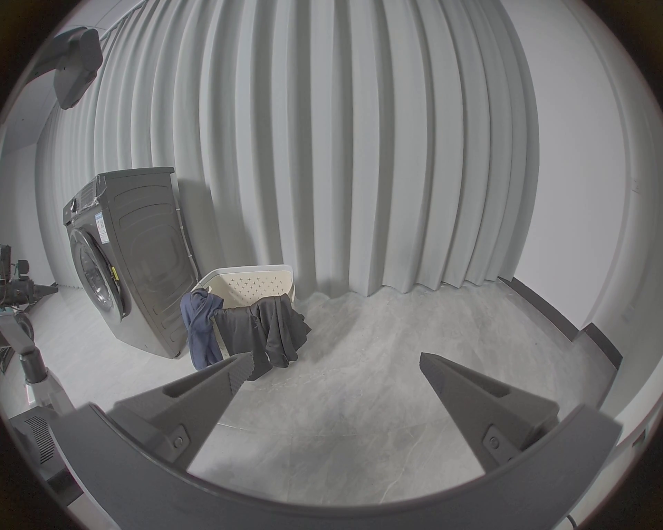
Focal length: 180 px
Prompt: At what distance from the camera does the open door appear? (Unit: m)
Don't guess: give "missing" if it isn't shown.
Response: missing

Prompt: Estimate how far the basket at pixel x=248, y=283 lies from pixel x=206, y=140 in the physical scene. (Unit: m)
Don't guess: give "missing" if it isn't shown.
Response: Approximately 0.764m.

Prompt: Need to know the nearer one: pixel x=193, y=185 or pixel x=393, y=366.
Response: Pixel x=393, y=366.

